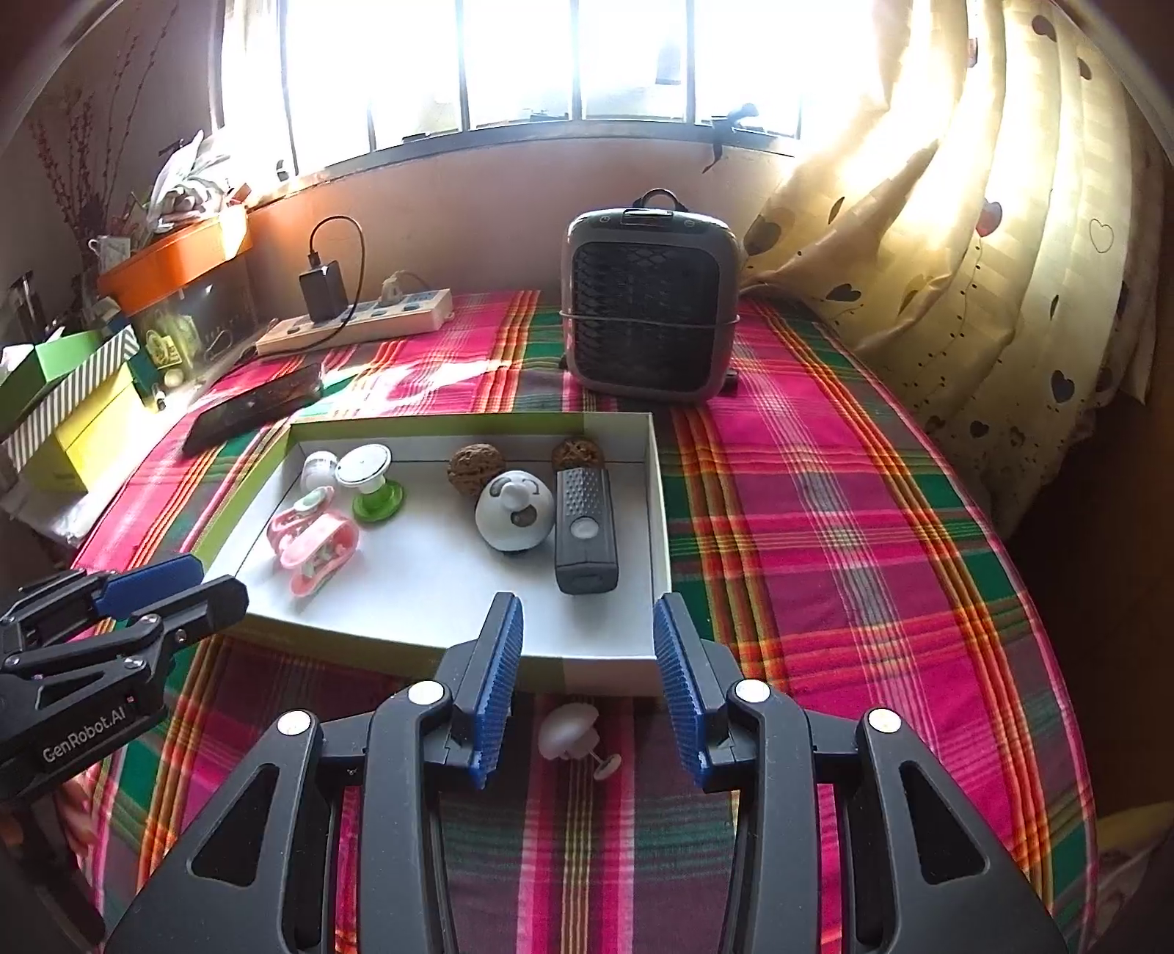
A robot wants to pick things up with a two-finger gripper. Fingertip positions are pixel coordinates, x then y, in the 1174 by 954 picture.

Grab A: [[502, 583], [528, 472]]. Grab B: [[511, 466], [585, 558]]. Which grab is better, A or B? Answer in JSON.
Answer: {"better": "A", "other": "finger_hits_object"}

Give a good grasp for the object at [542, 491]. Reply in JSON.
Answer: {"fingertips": [[465, 521], [630, 556]]}

